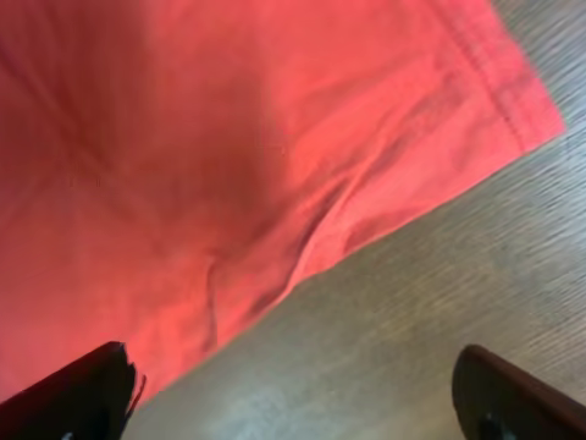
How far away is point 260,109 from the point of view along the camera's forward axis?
17.3 centimetres

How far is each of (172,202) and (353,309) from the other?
0.346ft

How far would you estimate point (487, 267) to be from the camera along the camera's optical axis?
6.89 inches

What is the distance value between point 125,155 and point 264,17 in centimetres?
9.5

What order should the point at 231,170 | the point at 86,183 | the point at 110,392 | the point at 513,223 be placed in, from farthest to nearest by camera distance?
the point at 86,183 > the point at 231,170 > the point at 513,223 > the point at 110,392

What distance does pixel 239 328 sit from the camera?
0.714ft

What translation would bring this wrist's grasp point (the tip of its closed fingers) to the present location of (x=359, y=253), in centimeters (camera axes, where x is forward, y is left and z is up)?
(9.1, -3.2, 1.9)

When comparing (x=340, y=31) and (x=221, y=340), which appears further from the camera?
(x=221, y=340)

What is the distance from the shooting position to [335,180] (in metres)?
0.177

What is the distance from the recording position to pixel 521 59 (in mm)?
145

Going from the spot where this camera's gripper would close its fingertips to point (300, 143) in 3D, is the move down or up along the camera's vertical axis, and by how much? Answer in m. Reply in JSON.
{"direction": "up", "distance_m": 0.068}

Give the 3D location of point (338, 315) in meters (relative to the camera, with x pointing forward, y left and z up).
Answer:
(0.201, -0.023, -0.048)

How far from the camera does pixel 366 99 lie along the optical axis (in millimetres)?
162

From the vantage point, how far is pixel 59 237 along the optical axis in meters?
0.224

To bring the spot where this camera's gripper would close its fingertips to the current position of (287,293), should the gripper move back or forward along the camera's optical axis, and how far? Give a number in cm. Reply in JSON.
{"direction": "forward", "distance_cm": 10.8}

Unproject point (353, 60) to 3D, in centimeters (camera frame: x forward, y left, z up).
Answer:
(15.8, -2.4, 6.4)

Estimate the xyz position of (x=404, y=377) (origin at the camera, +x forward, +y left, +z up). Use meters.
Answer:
(0.205, -0.058, -0.081)

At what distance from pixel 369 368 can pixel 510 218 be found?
0.338 ft

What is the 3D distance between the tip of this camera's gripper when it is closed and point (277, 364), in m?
0.134

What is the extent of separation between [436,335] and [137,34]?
196 millimetres

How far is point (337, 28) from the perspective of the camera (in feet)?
0.509

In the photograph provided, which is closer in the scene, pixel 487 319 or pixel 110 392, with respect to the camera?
pixel 110 392

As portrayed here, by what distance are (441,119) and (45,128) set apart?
0.628 feet

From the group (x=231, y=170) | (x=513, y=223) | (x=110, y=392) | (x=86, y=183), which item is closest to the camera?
(x=110, y=392)

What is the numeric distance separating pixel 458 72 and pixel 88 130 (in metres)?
0.172

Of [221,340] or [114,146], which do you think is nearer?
[114,146]

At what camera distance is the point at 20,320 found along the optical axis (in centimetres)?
25.6
